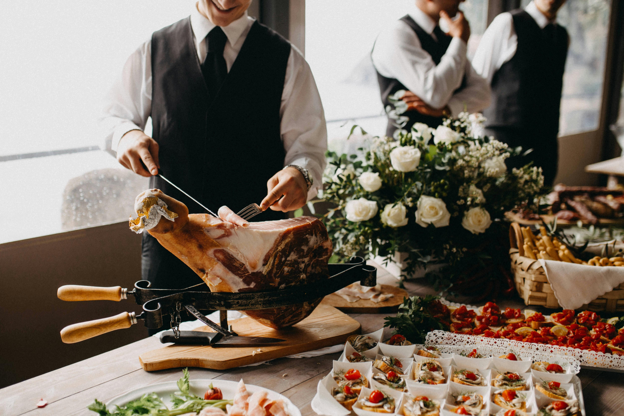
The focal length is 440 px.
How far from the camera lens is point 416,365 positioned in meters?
1.09

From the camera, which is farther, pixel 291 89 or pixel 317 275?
pixel 291 89

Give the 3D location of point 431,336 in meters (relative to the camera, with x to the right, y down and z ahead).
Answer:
(0.33, 0.36, 1.23)

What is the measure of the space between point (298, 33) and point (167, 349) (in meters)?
1.92

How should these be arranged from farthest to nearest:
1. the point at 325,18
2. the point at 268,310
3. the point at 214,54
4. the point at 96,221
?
the point at 325,18 → the point at 96,221 → the point at 214,54 → the point at 268,310

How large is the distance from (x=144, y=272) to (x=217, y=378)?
774 millimetres

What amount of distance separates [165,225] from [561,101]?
4.05 meters

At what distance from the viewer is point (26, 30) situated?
1.78m

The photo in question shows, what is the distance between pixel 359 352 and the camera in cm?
115

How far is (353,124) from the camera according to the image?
3.07m

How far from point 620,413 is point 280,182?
1035mm

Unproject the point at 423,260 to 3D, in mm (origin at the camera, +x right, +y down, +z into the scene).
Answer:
(418, 195, 1669)

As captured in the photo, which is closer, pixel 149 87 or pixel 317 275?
pixel 317 275

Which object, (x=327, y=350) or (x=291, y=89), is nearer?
(x=327, y=350)

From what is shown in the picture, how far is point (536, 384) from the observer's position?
1.02 meters

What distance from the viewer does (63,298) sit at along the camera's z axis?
1.09 metres

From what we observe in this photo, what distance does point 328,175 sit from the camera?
1.97 meters

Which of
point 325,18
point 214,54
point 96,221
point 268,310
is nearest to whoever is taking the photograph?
point 268,310

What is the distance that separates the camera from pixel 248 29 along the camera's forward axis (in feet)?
5.50

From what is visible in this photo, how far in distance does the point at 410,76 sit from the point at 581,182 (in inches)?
174

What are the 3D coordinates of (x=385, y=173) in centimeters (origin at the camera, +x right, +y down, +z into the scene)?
(29, -14, 178)

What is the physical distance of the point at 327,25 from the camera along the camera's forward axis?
9.15ft

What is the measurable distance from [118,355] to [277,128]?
0.97 meters
